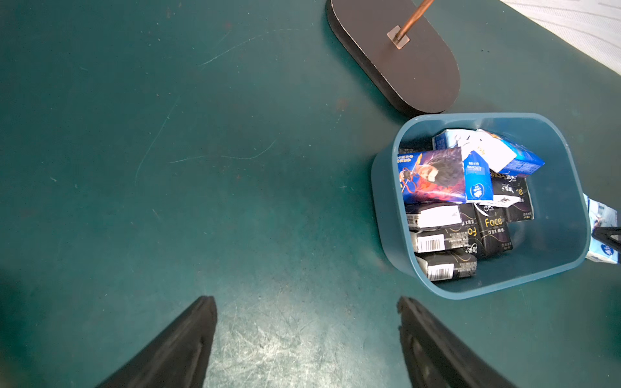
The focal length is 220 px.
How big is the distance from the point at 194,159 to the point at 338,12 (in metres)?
0.232

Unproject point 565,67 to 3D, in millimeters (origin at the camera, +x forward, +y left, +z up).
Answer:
(367, -438, 193)

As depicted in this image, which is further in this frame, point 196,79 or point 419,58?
point 419,58

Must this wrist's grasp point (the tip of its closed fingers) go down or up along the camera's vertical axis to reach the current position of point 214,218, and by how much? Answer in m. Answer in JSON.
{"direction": "up", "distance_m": 0.024}

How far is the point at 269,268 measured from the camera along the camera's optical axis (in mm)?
218

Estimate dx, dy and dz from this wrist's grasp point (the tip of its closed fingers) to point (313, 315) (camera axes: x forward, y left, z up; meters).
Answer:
(0.125, -0.005, -0.069)

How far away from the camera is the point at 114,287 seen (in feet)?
0.619

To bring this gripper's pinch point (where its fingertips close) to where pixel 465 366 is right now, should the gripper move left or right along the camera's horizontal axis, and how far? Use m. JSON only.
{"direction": "right", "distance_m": 0.045}

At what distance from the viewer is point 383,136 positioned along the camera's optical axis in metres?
0.269

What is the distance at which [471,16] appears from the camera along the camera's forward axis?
33.6cm

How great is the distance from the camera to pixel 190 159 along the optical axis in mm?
217

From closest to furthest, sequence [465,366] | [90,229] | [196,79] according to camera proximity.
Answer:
[465,366], [90,229], [196,79]

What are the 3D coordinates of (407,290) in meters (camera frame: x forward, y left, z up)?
(0.246, -0.112, -0.108)

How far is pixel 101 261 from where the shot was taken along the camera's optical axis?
189 millimetres

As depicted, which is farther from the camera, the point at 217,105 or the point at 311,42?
the point at 311,42

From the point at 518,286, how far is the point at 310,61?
37.3 cm

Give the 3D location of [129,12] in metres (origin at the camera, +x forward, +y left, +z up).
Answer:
(0.226, 0.186, 0.172)

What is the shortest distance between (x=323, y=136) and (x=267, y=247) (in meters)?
0.130

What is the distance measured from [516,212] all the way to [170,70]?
0.425 m

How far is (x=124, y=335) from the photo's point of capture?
0.607ft

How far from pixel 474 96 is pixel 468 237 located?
0.195 m

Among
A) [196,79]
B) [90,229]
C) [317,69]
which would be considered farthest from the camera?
[317,69]

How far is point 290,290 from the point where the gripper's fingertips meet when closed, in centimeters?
13.3

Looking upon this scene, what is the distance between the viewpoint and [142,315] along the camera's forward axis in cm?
19.0

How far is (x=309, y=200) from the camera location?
23.7cm

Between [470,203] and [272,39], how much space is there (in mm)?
294
